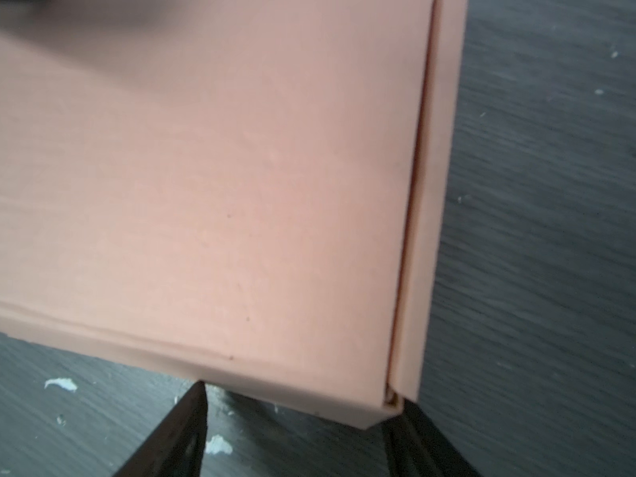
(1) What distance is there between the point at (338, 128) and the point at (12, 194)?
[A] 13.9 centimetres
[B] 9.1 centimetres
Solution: [B] 9.1 centimetres
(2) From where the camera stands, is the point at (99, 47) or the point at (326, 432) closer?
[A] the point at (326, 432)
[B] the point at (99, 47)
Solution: [B] the point at (99, 47)
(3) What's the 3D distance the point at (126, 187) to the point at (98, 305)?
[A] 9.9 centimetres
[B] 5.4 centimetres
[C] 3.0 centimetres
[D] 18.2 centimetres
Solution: [C] 3.0 centimetres
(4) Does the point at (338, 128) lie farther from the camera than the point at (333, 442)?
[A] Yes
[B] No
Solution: [B] No
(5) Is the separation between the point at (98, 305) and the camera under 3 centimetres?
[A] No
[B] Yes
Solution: [A] No
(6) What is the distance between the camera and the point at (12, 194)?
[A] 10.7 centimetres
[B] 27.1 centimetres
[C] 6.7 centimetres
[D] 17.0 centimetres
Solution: [C] 6.7 centimetres
